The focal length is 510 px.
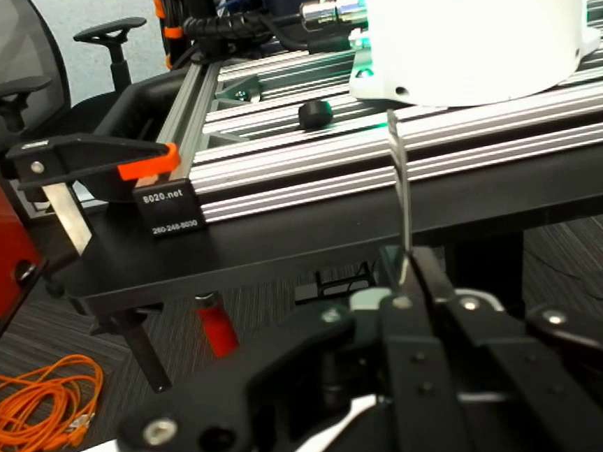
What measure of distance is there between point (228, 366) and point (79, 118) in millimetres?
1728

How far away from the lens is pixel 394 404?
0.09 meters

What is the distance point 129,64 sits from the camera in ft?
7.01

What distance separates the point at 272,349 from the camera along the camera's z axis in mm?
108

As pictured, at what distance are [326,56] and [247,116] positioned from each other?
141mm

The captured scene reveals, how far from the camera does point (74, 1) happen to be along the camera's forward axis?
6.754 feet

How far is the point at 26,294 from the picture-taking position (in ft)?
6.32

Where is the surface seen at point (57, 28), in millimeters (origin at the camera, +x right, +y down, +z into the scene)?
(-997, -807, 2112)

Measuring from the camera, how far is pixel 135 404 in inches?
54.35

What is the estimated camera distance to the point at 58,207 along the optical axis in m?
0.36

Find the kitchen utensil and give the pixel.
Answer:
[400, 178]

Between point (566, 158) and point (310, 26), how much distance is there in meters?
0.23

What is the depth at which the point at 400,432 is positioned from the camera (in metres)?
0.08

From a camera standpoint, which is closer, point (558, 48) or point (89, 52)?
point (558, 48)

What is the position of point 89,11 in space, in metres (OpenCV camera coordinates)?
(-0.853, -0.866, 2.079)

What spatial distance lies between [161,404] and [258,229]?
0.795ft

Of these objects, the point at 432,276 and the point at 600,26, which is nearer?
the point at 432,276

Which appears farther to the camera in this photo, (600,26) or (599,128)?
(600,26)
